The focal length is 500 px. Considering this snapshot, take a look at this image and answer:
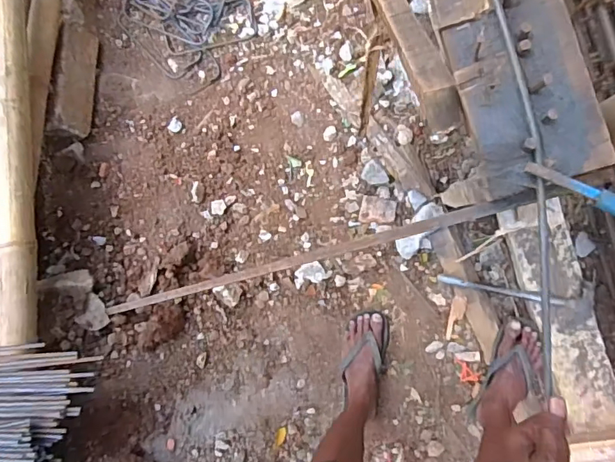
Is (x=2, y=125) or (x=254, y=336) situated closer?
(x=2, y=125)

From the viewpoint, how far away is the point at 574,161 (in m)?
0.497

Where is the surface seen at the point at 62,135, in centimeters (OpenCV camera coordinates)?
(-56.8, -22.2, 112.8)

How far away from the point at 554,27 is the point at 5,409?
1092 millimetres

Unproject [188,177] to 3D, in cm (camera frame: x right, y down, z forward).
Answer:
(-29.6, -13.3, 121.9)

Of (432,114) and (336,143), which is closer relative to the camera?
(432,114)

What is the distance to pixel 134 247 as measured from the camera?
1187 millimetres

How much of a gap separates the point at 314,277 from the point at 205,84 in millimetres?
572

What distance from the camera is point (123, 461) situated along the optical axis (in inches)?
41.80

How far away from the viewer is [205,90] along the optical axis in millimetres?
1266

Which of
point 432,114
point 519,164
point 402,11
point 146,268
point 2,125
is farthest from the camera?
point 146,268

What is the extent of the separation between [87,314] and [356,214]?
2.176 feet

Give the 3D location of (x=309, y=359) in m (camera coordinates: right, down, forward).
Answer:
(0.004, 0.320, 1.264)

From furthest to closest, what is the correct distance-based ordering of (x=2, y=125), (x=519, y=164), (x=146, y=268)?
(x=146, y=268) → (x=2, y=125) → (x=519, y=164)

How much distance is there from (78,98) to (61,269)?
400 mm

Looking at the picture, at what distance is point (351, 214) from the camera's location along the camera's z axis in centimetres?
122.4

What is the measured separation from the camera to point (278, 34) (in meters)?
1.261

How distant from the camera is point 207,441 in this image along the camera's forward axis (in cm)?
119.4

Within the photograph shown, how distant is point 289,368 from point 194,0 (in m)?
0.971

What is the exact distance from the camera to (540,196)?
48.9 centimetres

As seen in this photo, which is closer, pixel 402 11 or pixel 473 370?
pixel 402 11

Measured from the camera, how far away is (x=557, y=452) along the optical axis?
0.464 meters

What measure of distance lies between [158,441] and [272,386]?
0.287 m
